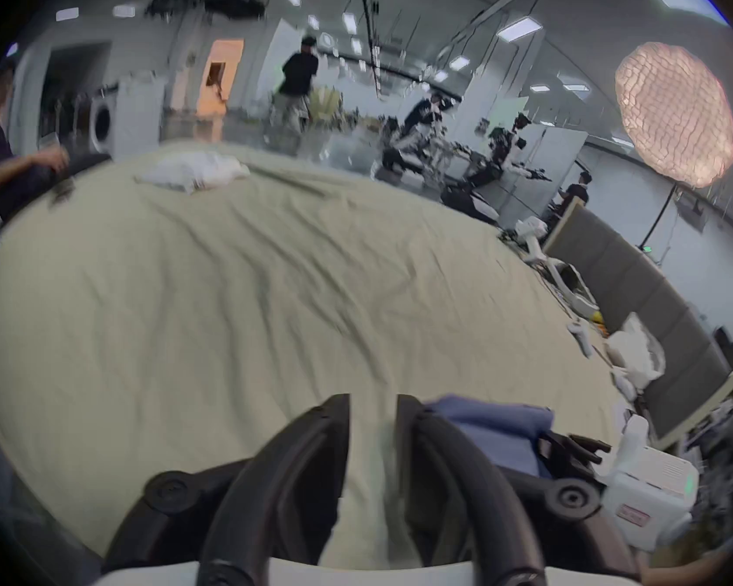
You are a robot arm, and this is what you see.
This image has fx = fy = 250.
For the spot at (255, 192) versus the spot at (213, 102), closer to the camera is the spot at (255, 192).
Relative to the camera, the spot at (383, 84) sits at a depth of 491.9 cm.
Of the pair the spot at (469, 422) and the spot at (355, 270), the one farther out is the spot at (355, 270).
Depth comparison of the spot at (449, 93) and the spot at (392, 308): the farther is the spot at (449, 93).
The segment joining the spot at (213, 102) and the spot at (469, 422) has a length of 781.4 cm.
